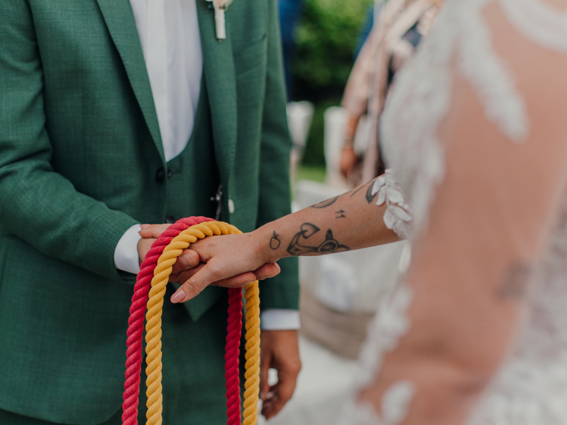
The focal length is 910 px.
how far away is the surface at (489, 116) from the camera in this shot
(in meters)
The estimated depth of the surface at (489, 116) from the camera is 0.942m.
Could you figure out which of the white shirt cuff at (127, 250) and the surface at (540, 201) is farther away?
Comparing the surface at (540, 201) and the white shirt cuff at (127, 250), the more distant object is the white shirt cuff at (127, 250).
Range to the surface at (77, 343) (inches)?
Measured from the camera, the surface at (77, 343) is 58.5in away.
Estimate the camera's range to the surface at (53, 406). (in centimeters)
The camera sees the surface at (53, 406) at a depth of 146.1cm.
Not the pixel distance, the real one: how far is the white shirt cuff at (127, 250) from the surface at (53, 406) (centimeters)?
The Euclidean distance from the white shirt cuff at (127, 250) to the surface at (53, 406) measures 29.2cm.
